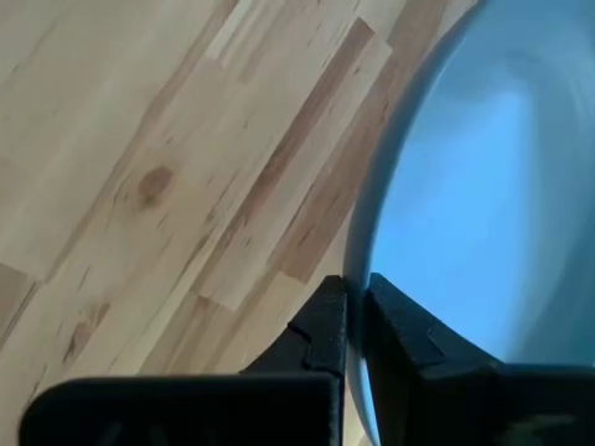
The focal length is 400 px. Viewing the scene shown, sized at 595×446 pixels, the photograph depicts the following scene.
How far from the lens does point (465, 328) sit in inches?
6.27

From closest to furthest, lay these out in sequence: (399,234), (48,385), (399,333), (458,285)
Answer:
1. (399,333)
2. (399,234)
3. (458,285)
4. (48,385)

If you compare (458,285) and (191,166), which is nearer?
(458,285)

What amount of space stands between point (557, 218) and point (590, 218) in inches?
1.09

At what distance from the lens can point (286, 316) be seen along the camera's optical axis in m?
0.360

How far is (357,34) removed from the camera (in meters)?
0.361

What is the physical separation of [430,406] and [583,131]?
0.605ft

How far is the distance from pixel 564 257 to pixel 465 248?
8.1 centimetres

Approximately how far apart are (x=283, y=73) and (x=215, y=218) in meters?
0.135

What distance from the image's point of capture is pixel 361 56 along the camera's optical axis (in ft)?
1.191

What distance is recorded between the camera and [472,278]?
0.159 metres

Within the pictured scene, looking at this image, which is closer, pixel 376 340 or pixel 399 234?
pixel 376 340

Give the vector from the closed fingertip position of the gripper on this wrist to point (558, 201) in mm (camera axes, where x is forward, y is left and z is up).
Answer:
(78, -109, 29)

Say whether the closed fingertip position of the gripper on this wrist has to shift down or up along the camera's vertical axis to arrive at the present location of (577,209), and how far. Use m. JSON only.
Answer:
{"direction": "up", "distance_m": 0.025}

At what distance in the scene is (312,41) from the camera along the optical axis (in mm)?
348

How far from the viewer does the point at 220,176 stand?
1.089 ft

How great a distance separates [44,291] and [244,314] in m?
0.150

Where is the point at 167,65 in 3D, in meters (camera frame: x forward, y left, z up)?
(0.312, 0.099, 0.121)

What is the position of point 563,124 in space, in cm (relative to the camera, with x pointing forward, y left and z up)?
(17.3, -11.8, 4.4)

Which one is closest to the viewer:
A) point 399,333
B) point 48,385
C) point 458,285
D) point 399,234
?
point 399,333

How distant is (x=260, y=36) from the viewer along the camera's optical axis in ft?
1.093

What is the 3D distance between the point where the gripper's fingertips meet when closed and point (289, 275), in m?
0.252

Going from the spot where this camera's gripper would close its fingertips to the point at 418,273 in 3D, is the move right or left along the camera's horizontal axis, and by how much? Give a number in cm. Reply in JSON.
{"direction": "right", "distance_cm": 2.7}

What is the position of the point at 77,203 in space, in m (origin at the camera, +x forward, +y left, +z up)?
(0.300, 0.161, 0.014)

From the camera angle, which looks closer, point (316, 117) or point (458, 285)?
point (458, 285)

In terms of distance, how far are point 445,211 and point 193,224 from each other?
0.755 feet

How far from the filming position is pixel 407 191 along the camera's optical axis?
0.418ft
